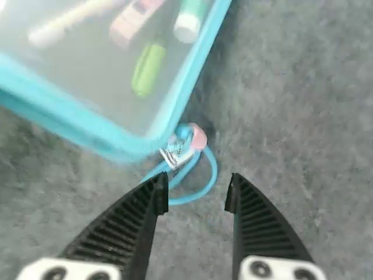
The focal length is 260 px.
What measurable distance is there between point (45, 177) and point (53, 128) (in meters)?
0.092

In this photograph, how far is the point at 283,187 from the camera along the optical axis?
262mm

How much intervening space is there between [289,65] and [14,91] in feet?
0.759

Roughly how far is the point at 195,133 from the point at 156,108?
4.2 centimetres

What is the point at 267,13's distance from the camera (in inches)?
10.05

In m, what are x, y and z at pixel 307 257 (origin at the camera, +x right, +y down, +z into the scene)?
(0.035, 0.036, 0.080)

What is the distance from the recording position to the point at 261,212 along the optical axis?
0.339ft

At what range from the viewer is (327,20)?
0.265 metres

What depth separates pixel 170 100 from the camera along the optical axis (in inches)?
7.29

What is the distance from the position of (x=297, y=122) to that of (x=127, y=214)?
215 mm

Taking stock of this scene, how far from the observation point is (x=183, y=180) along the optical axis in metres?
0.248

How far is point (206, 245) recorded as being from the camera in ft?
0.830

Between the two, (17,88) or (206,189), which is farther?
(206,189)

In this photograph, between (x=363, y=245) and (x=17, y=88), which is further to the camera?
(x=363, y=245)

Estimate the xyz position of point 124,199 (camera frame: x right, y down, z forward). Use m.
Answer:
(-0.027, 0.024, 0.106)

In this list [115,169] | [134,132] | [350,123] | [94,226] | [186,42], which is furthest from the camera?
[350,123]

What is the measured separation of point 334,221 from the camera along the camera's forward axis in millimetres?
270
